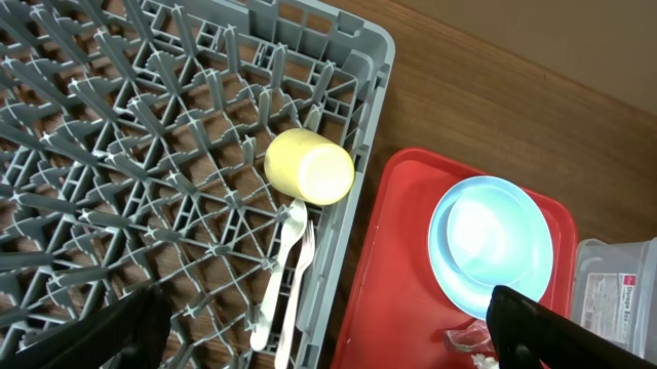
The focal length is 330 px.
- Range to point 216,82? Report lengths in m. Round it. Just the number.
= 0.35
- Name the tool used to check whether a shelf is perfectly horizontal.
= A spirit level
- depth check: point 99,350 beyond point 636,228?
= No.
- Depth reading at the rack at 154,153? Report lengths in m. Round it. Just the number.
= 0.36
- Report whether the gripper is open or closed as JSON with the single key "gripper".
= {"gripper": "open"}
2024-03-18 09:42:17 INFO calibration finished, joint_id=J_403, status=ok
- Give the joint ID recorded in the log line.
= J_403
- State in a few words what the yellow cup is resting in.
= In the gray rack
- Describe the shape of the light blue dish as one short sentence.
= The light blue dish is round.
